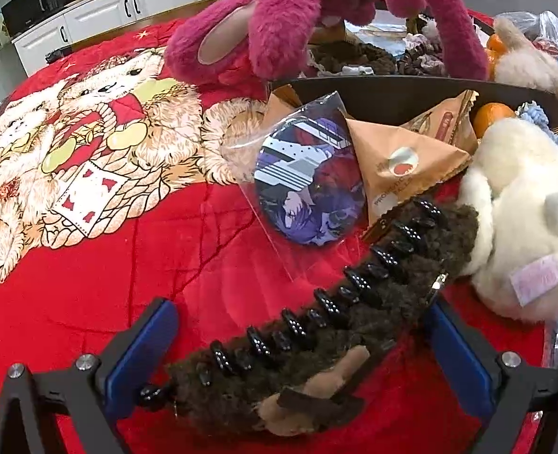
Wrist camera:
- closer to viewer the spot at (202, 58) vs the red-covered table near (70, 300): The red-covered table near (70, 300).
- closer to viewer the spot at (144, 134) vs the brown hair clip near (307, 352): The brown hair clip near (307, 352).
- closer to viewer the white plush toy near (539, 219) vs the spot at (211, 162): The white plush toy near (539, 219).
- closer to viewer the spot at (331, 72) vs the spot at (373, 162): The spot at (373, 162).
